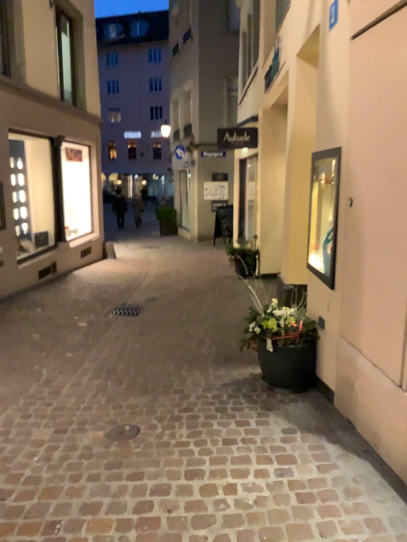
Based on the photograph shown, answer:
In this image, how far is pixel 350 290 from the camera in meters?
2.69

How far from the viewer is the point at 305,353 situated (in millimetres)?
3229

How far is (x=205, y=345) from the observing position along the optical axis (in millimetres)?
4410

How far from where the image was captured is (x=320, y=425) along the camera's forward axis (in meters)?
2.71

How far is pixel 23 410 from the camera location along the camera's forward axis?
3.02 meters

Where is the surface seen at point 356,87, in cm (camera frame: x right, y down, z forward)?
(84, -98, 248)

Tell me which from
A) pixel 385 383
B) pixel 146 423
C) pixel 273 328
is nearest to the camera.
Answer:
pixel 385 383

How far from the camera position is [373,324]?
2.38 metres

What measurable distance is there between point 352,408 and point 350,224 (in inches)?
42.7

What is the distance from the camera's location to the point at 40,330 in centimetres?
488

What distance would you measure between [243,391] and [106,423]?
3.29 ft

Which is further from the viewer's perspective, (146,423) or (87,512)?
(146,423)

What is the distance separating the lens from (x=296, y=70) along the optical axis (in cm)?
351

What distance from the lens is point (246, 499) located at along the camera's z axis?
6.70 ft

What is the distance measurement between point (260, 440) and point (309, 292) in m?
1.38

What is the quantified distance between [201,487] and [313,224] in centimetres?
216

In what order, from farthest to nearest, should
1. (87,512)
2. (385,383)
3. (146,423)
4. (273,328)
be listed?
(273,328) > (146,423) > (385,383) > (87,512)

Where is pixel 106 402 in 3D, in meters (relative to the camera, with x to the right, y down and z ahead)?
(-0.67, 0.95, 3.14)

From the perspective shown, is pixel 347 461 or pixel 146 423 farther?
pixel 146 423

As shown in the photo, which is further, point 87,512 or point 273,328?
point 273,328

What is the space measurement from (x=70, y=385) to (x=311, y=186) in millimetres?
2387

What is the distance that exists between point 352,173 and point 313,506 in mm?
1733

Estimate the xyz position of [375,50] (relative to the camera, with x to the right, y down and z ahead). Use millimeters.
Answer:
(856, -1064, 2256)
